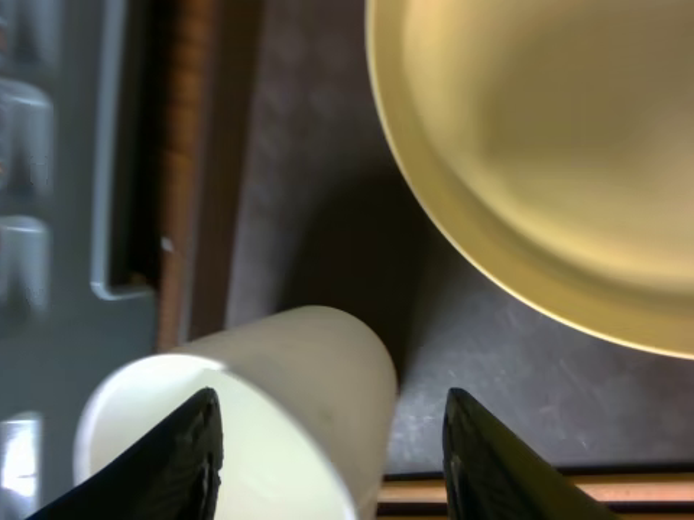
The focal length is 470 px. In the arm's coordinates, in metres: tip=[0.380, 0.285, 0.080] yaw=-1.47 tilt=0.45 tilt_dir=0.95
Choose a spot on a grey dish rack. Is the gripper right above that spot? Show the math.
Grey dish rack: pixel (5, 325)
Spot straight below the gripper: (328, 426)
Error right in the picture ≈ -0.115 m
Error up in the picture ≈ 0.006 m
Picture right, in the arm's axes = (cos(yaw), sin(yaw)) = (cos(-1.47), sin(-1.47)) = (0.101, -0.995)
Picture up, in the arm's axes = (-sin(yaw), cos(yaw)) = (0.995, 0.101)
Move = error right × picture right + error up × picture up = -0.115 × (0.101, -0.995) + 0.006 × (0.995, 0.101) = (-0.006, 0.115) m
Target = tip + move = (0.380, 0.285) + (-0.006, 0.115) = (0.374, 0.400) m
Distance to move = √((-0.006)² + 0.115²) = 0.115 m
Lined up (within 0.02 m)? 0.115 ≥ 0.02, so no
